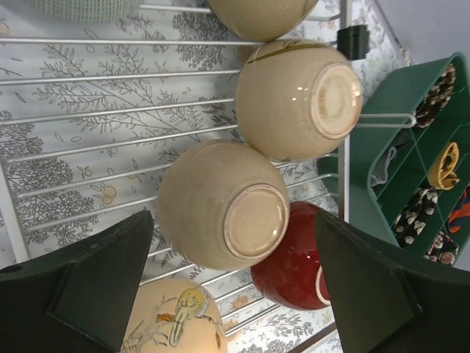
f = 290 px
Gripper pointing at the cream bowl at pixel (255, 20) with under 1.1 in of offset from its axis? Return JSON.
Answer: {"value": false}
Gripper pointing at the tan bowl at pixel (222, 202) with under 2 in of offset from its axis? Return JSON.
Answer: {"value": true}
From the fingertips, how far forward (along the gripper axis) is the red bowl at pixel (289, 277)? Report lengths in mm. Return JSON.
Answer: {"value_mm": 20}
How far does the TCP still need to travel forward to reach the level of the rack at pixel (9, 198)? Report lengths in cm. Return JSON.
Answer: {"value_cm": 1.5}
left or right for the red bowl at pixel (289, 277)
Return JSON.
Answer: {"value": "right"}
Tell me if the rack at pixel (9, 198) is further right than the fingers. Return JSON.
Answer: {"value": false}
